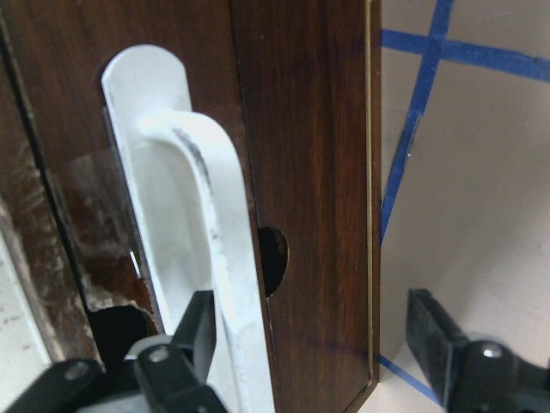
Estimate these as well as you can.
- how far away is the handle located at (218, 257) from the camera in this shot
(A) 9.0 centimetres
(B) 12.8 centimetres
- B
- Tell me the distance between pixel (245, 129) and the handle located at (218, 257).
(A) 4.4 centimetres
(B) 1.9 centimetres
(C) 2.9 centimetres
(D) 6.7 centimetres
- D
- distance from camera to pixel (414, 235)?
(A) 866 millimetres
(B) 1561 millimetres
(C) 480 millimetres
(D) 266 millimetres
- D
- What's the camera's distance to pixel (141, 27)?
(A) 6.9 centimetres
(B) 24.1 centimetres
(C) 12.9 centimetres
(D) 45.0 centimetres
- C
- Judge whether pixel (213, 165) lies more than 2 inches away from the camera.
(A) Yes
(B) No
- A
